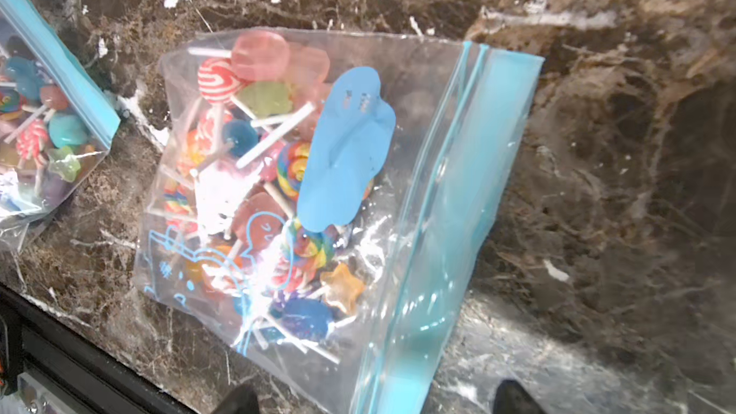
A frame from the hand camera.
sideways move needed to align with the ziploc bag at <315, 233>?
[1] left 23 millimeters
[2] right 23 millimeters
-> 1
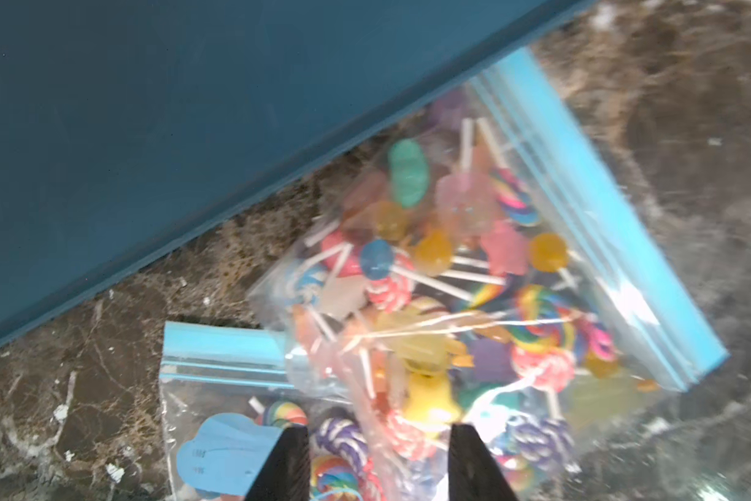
sideways move needed to align with the blue tray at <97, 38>?
[1] right 112 millimeters
[2] left 112 millimeters
-> 2
